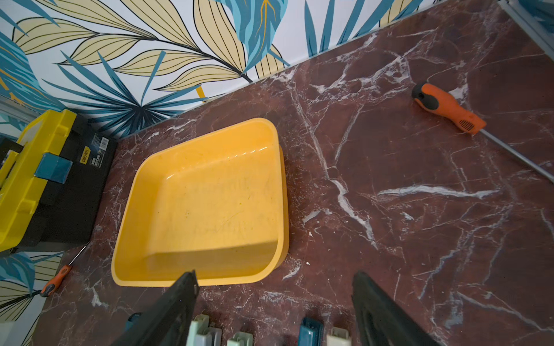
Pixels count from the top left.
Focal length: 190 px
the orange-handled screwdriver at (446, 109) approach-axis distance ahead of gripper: 22.5 centimetres.
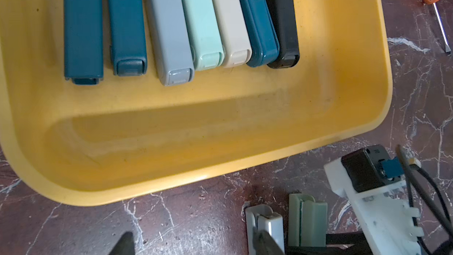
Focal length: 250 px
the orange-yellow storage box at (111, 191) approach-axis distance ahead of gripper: 4.8 centimetres.
